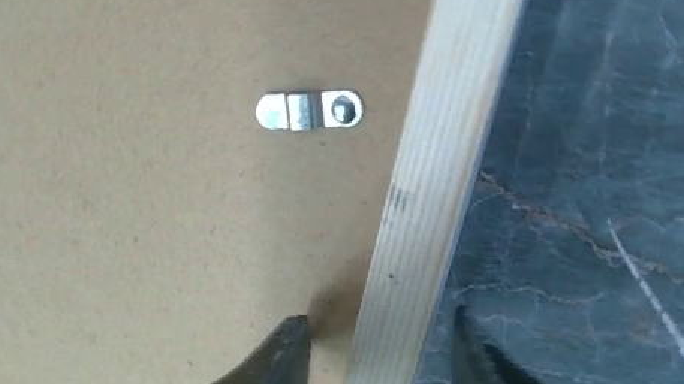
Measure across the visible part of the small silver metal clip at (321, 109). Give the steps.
Actual span: about 2.4 cm
Opposite edges: (256, 113), (362, 108)
Apparent span = sqrt((362 - 256)^2 + (113 - 108)^2) = 106 px
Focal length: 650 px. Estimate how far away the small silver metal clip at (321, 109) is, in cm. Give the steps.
Distance = focal length * actual span / apparent span = 650 * 2.4 / 106 = 14.7 cm
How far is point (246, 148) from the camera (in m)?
0.15
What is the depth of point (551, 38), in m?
0.13
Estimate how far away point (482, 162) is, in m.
0.14
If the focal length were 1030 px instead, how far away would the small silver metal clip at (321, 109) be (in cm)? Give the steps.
Distance = focal length * actual span / apparent span = 1030 * 2.4 / 106 = 23.3 cm
